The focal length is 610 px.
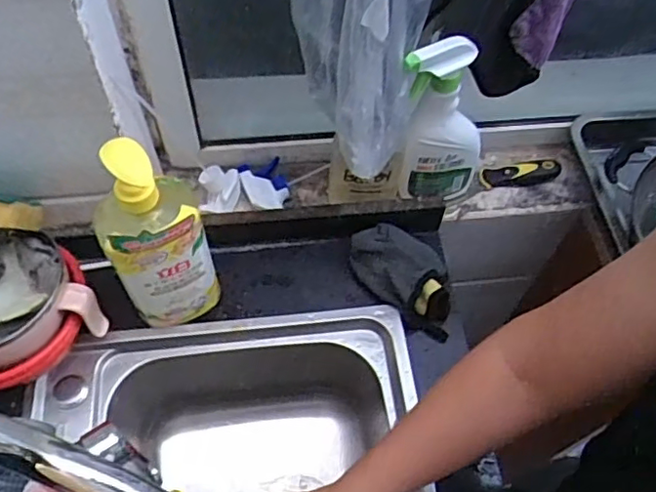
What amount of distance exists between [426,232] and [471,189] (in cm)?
11.1

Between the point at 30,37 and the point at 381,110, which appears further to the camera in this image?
the point at 381,110

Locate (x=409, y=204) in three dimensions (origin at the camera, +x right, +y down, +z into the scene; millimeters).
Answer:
(100, -51, 748)

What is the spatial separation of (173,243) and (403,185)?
1.069 ft

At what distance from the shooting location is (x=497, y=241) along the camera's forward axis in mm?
864

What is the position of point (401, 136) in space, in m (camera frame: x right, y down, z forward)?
(0.081, -0.121, 0.672)

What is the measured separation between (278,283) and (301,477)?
269mm

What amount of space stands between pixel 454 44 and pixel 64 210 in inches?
18.28

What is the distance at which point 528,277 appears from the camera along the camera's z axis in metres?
0.972

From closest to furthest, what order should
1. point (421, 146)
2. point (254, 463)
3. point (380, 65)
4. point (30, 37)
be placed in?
point (30, 37) → point (380, 65) → point (421, 146) → point (254, 463)

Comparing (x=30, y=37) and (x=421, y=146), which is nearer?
(x=30, y=37)

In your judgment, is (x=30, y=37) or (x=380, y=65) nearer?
(x=30, y=37)

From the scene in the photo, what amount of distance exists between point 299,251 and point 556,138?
39.8 centimetres

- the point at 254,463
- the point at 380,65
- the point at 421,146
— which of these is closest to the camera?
the point at 380,65

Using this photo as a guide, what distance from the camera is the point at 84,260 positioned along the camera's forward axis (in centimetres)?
72.6

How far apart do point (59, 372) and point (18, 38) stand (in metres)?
0.358

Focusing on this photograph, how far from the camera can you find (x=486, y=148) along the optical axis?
85.7 cm

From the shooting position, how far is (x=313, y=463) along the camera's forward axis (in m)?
0.806

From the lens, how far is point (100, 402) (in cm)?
66.7

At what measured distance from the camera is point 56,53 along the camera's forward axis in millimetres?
510

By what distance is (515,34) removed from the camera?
65.6 cm

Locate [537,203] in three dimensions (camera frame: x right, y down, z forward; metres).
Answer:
(0.282, -0.057, 0.823)

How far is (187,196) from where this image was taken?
817mm
